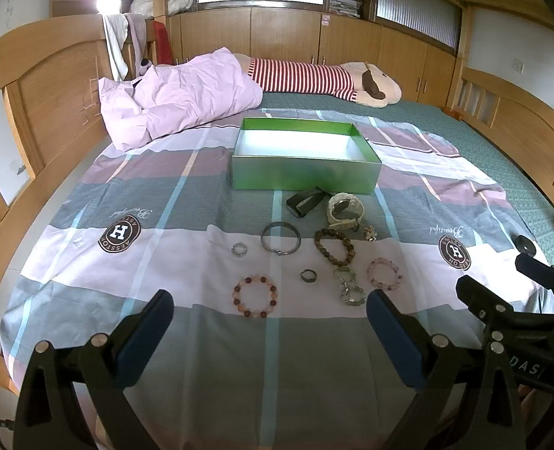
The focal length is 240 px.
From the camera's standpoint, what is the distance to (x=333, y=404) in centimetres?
18.8

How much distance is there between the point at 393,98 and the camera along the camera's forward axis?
983mm

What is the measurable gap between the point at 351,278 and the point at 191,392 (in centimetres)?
24.5

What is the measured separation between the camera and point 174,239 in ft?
1.105

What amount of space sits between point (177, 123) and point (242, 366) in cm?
62.8

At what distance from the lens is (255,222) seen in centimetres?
37.5

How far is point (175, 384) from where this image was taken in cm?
19.1

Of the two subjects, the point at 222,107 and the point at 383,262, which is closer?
the point at 383,262

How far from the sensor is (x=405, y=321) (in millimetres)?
78

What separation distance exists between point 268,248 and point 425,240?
27.9 centimetres

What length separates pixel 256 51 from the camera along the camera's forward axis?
3.384ft

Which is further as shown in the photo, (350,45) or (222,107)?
(350,45)

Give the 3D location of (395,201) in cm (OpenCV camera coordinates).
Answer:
(24.1, -4.7, 43.5)

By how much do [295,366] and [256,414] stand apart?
0.226 feet

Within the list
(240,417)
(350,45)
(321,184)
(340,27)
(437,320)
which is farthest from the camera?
(350,45)

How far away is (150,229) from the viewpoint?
34.9 centimetres

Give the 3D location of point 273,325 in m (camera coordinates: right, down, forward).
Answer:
(-0.003, 0.117, 0.256)

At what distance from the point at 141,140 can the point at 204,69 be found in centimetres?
34.7

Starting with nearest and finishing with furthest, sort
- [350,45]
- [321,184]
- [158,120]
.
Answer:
[321,184] → [158,120] → [350,45]

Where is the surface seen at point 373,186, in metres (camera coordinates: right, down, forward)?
(0.188, -0.075, 0.427)

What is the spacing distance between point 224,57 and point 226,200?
26.04 inches

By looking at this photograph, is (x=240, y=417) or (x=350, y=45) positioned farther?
(x=350, y=45)

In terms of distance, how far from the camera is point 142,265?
0.297 meters
